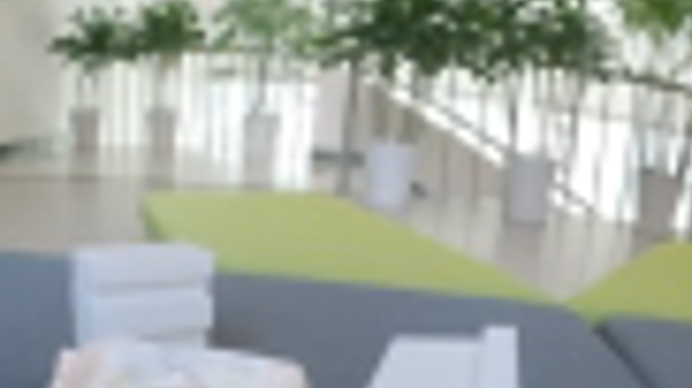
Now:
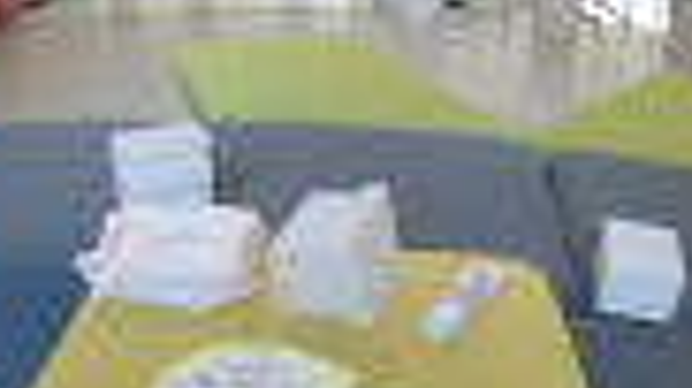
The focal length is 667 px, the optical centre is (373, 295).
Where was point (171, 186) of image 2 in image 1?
[154, 328]
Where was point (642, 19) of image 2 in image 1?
[602, 206]
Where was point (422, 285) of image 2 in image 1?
out of view
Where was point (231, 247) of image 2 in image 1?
out of view
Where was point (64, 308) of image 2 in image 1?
out of view
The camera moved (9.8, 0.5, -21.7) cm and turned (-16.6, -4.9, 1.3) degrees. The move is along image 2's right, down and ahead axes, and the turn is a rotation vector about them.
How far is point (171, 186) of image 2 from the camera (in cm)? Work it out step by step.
In image 1: (154, 328)
Lens distortion: too large to triangulate
Depth: about 72.6 cm
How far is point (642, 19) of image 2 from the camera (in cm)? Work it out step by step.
In image 1: (602, 206)
Lens distortion: too large to triangulate
Depth: about 459.5 cm
